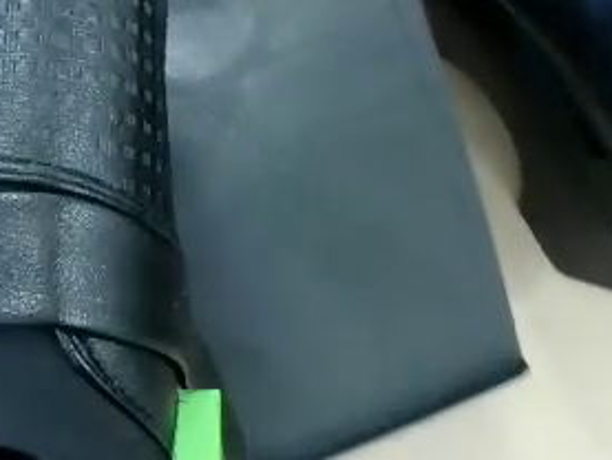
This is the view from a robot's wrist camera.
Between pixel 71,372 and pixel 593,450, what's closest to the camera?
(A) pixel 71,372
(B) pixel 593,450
(A) pixel 71,372
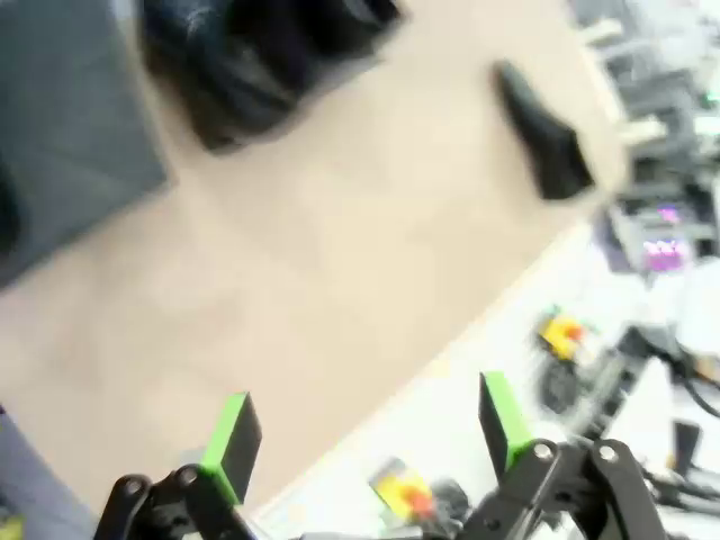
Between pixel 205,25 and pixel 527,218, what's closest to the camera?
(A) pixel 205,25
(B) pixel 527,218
(A) pixel 205,25
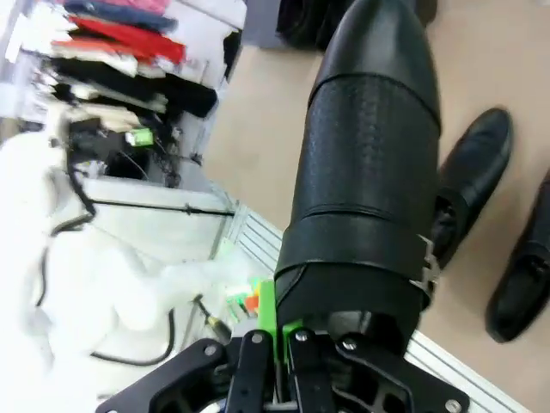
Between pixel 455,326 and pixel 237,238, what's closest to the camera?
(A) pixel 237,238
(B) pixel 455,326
(B) pixel 455,326
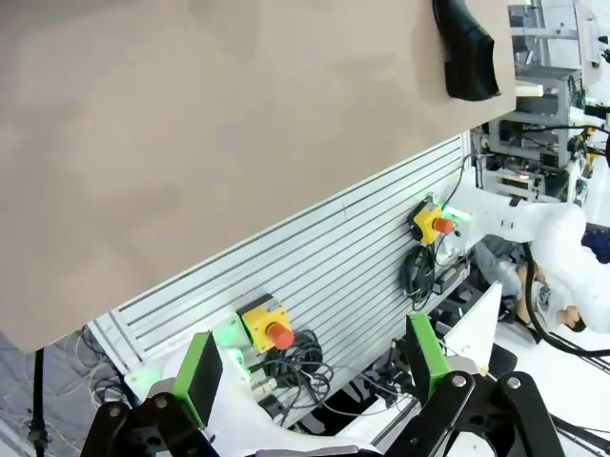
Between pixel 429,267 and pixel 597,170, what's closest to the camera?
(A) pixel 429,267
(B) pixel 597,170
(A) pixel 429,267
